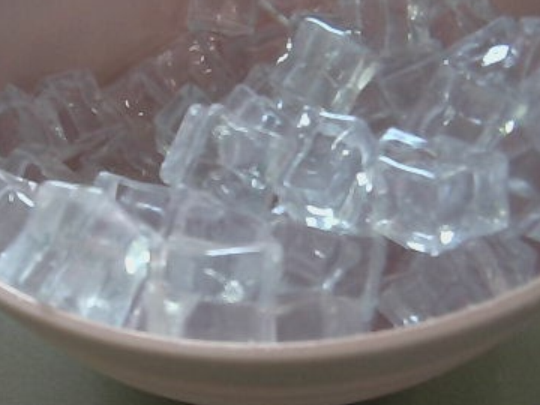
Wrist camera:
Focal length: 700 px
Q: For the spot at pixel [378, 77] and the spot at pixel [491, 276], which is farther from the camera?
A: the spot at pixel [378, 77]
